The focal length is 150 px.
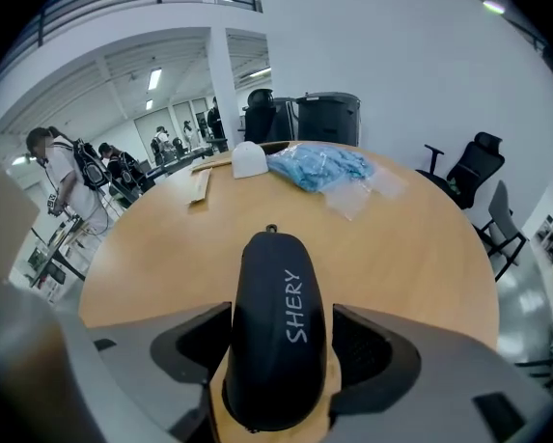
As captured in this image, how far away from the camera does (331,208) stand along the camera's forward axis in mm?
232

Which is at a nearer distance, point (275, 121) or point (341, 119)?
point (341, 119)

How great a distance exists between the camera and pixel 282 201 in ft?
0.861

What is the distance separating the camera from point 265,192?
294mm

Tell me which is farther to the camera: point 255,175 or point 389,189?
point 255,175

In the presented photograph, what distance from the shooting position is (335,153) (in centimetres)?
31.6

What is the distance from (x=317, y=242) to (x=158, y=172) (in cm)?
225.6

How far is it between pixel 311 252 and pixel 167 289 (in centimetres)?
18.9

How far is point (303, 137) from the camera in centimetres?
139.8

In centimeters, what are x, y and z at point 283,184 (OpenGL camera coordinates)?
(1.4, 7.9, -31.0)

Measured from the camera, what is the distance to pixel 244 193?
30.2 cm

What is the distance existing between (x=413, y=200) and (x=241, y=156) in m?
0.400

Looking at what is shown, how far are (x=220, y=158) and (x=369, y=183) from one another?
52.2cm

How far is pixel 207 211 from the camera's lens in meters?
0.268

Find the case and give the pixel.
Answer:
(273, 333)

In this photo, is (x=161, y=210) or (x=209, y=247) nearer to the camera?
(x=209, y=247)

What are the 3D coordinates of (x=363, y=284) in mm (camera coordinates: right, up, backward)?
(92, -66, -132)

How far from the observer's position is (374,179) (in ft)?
0.956
